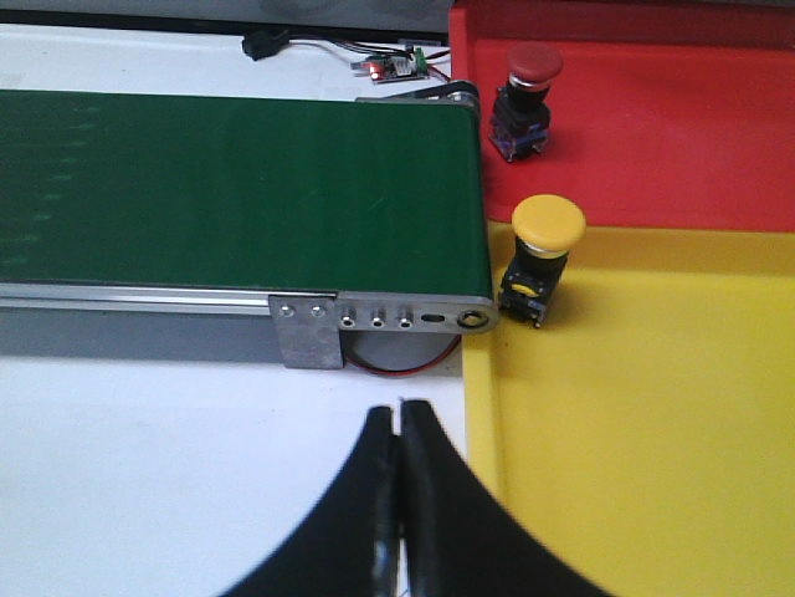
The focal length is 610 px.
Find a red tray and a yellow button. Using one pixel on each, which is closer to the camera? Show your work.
Red tray: pixel (672, 136), depth ≈ 47.0 cm
Yellow button: pixel (548, 220), depth ≈ 31.8 cm
Compare the depths: 31.8 < 47.0
Closer to the camera: yellow button
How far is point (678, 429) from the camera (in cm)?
33.2
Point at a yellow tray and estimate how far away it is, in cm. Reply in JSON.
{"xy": [630, 423], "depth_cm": 33.3}
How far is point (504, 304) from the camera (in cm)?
36.3
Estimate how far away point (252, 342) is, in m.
0.36
